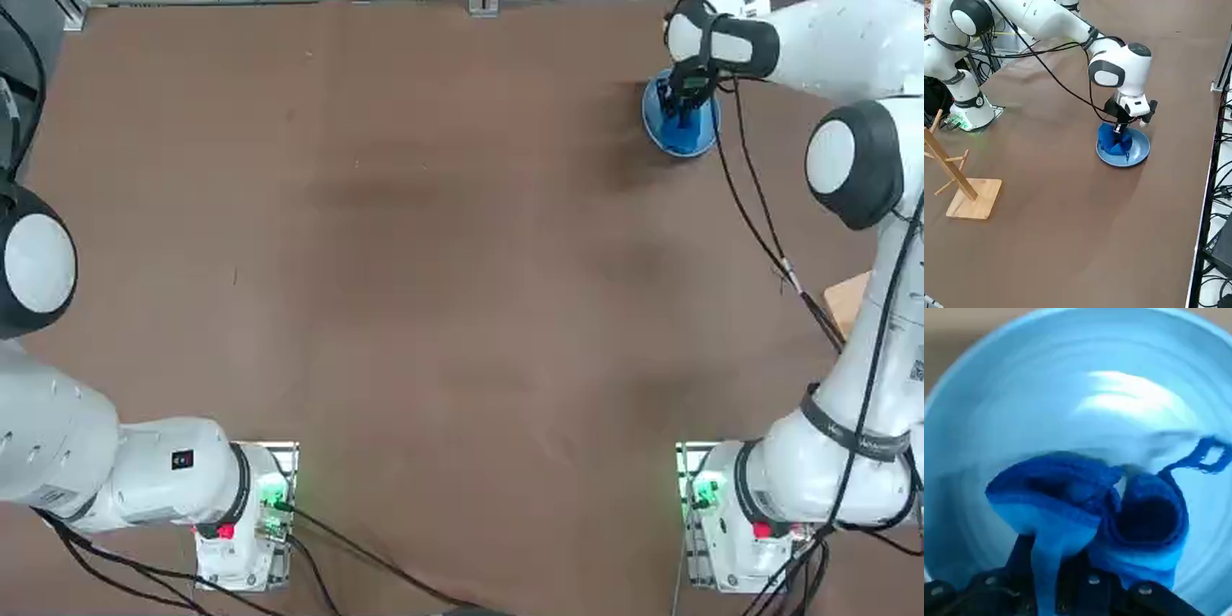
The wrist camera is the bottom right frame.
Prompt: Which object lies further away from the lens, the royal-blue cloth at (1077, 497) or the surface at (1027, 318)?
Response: The royal-blue cloth at (1077, 497) is further away.

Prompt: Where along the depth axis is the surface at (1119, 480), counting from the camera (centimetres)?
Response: Looks like 16.6 cm.

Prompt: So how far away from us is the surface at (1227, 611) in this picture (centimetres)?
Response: That's 17.2 cm.

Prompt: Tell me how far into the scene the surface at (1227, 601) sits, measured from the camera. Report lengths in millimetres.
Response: The depth is 175 mm.

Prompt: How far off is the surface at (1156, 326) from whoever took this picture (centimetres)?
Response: About 13.1 cm.

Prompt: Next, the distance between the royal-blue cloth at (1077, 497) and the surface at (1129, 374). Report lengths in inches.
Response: Roughly 2.6 in in a straight line.

